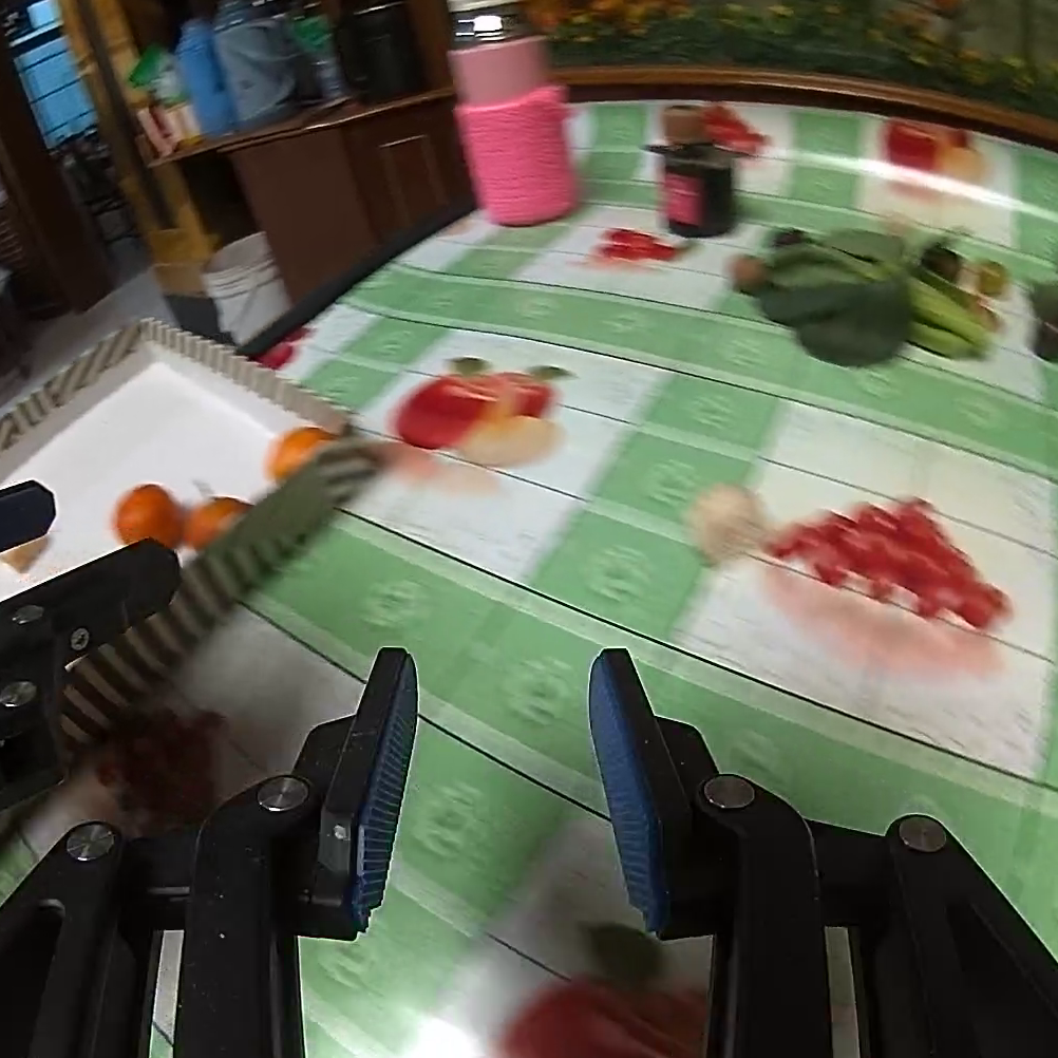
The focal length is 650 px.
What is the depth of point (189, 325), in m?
2.249
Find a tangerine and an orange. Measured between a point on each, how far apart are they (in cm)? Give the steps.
Tangerine: at (289, 453), depth ≈ 26.4 cm
Orange: at (149, 510), depth ≈ 26.1 cm
Difference in the image plane ≈ 7.1 cm
Depth difference = 26.4 - 26.1 = 0.3 cm
Distance = √(difference in the image plane² + depth difference²) = √(7.1² + 0.3²) = 7.1 cm
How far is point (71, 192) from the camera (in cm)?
278.8
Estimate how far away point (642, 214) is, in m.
0.454
